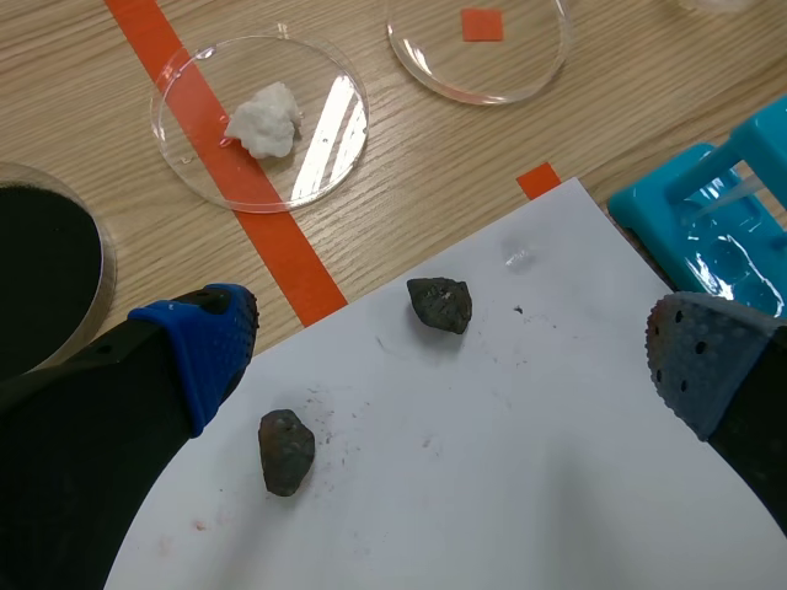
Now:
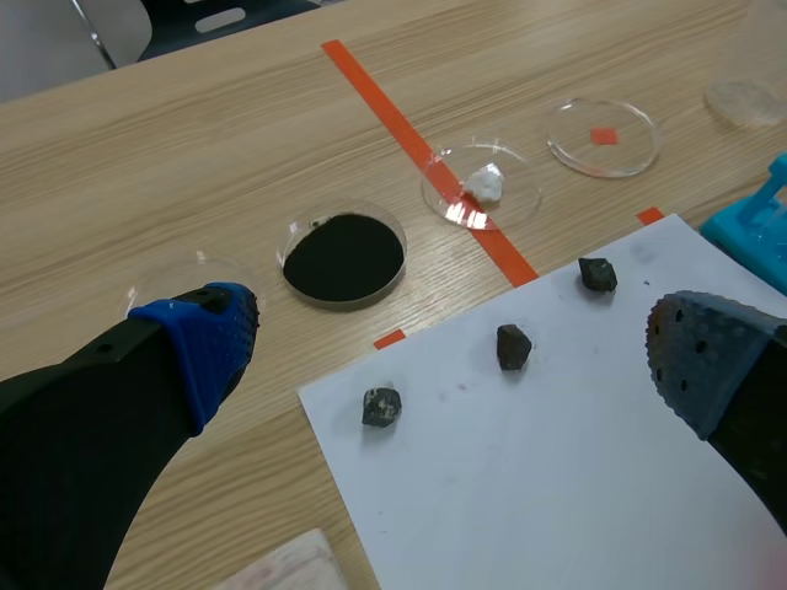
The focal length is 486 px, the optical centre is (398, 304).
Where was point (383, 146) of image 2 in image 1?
[91, 36]
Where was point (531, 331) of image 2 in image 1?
[324, 411]
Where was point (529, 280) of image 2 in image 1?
[330, 312]
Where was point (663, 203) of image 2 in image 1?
[561, 156]
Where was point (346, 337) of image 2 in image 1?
out of view
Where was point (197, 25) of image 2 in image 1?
out of view
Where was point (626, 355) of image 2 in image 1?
[473, 444]
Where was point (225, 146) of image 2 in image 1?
out of view
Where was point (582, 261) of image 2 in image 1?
[413, 286]
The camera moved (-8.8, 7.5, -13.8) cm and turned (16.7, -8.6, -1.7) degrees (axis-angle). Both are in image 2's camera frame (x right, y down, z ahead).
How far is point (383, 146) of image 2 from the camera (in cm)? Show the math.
Match in image 1: (91, 36)
Lens distortion: small
Without the rotation = (91, 36) rotated by (-16.7, 8.6, 1.7) degrees = (214, 205)
Parallax in x = 214 - 383 = -169 px
Pixels from centre = 214 - 398 = -184 px
Depth = (focal length * move right - pixels from centre * move ahead) / parallax = (486 * (-8.8) - (-184) * (-13.8)) / (-169) = (-4276.8 - 2539.2) / (-169) = -6816 / (-169) = 40.3 cm
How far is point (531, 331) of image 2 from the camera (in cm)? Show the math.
Match in image 1: (324, 411)
Lens distortion: small
Without the rotation = (324, 411) rotated by (-16.7, 8.6, 1.7) degrees = (388, 571)
Parallax in y = 571 - 331 = 240 px
Pixels from centre = 571 - 304 = 267 px
Depth = (focal length * move down - pixels from centre * move ahead) / parallax = (486 * 7.5 - 267 * (-13.8)) / 240 = (3645 - (-3684.6)) / 240 = 7329.6 / 240 = 30.5 cm
